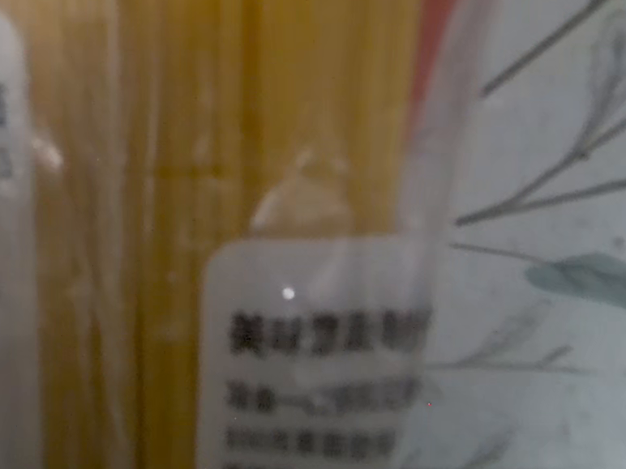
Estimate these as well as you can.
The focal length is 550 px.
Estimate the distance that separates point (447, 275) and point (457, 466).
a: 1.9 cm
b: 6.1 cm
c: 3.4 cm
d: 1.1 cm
c
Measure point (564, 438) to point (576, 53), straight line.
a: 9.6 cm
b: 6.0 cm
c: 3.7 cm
b
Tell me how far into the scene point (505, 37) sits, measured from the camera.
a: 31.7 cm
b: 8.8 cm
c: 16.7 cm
b
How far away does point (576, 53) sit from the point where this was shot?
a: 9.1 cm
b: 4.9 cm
a
